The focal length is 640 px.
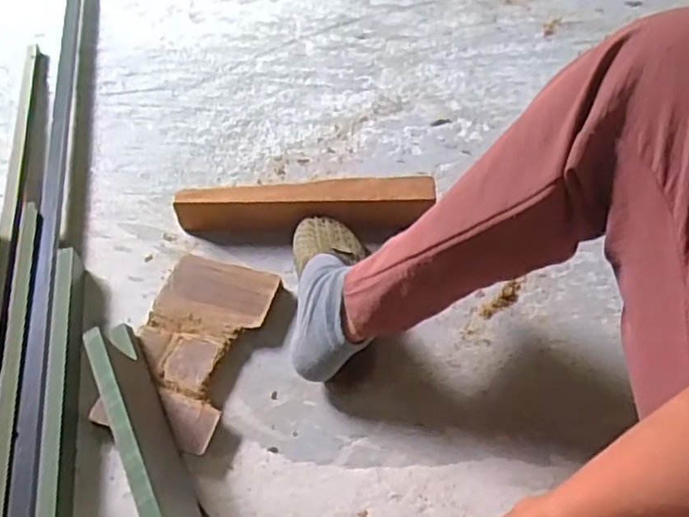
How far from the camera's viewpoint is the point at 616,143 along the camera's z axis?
0.438 m

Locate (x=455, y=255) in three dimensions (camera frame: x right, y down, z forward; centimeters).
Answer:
(9.1, -0.2, 52.8)

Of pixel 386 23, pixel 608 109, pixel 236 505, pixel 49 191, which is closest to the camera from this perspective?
pixel 608 109

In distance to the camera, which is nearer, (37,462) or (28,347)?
(37,462)

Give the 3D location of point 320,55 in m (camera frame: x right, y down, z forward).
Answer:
(-0.039, -0.331, 1.047)

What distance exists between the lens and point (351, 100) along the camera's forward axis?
971 millimetres

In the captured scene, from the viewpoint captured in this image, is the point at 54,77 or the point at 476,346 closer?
the point at 476,346

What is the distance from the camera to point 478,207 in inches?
19.84

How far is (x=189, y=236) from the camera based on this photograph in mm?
804

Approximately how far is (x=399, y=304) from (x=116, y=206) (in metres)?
0.461

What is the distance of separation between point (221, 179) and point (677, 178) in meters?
0.604

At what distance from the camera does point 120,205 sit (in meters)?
0.851

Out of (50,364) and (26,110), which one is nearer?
(50,364)

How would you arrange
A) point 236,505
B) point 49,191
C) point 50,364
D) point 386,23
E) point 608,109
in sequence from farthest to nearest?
point 386,23 > point 49,191 > point 50,364 > point 236,505 > point 608,109

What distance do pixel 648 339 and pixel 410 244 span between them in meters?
0.198

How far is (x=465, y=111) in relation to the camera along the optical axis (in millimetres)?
940

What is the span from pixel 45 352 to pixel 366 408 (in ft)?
1.166

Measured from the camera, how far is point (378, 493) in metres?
0.604

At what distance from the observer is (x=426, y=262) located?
0.541 meters

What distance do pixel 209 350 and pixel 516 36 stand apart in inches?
28.62

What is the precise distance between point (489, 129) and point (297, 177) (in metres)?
0.282

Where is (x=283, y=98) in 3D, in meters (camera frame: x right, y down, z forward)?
(-0.093, -0.245, 0.982)

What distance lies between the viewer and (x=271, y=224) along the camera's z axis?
2.604 feet
